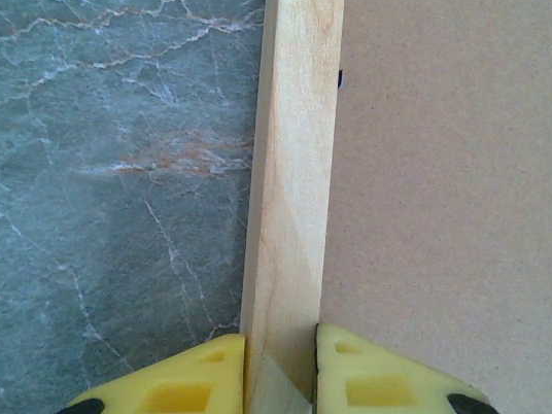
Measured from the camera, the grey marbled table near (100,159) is 0.091 meters away.
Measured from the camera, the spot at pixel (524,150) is 0.125 meters away.
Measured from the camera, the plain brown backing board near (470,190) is 0.119 meters away.
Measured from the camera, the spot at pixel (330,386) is 0.066 meters away.
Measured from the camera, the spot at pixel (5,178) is 0.086 meters away.
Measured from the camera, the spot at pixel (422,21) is 0.111 meters away.
